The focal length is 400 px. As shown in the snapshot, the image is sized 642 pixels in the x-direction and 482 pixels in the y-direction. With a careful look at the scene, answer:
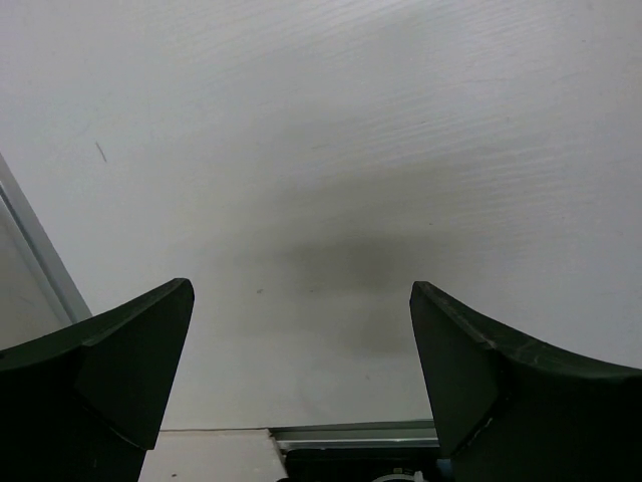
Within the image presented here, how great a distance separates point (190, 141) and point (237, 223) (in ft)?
0.197

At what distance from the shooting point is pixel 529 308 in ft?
0.822

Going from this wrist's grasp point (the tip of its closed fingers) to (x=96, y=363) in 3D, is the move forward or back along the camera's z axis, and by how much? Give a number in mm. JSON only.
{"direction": "back", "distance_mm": 62}

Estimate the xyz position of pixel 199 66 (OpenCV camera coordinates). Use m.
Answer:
(-0.066, -0.103, 0.227)

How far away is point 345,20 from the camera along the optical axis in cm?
20.3

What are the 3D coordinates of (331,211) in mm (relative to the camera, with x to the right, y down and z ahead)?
(11, -21, 249)

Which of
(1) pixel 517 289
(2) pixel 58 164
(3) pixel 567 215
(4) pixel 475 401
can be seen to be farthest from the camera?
(2) pixel 58 164

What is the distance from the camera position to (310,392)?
0.317 meters

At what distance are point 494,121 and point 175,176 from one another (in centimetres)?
19.6

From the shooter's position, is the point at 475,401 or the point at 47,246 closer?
the point at 475,401

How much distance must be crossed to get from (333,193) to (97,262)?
195mm

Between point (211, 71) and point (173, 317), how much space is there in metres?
0.157

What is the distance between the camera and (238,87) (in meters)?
0.228

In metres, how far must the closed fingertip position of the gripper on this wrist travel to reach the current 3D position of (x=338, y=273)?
0.119

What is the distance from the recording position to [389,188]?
23.6 cm

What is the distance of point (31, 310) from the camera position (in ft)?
1.225

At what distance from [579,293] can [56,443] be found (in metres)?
0.270

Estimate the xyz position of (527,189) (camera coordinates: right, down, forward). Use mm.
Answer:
(121, -31, 221)

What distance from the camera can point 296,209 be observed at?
253mm

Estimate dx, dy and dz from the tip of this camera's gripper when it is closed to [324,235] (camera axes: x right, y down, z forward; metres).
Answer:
(0.013, -0.023, 0.107)

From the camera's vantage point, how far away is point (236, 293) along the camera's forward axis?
290mm

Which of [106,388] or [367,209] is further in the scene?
[367,209]

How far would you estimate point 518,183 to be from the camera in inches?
8.68

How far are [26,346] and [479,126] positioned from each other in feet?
0.711

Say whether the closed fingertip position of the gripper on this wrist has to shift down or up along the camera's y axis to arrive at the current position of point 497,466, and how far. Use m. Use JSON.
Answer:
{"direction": "down", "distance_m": 0.029}

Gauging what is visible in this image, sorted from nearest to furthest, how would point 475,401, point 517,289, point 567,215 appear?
point 475,401 → point 567,215 → point 517,289
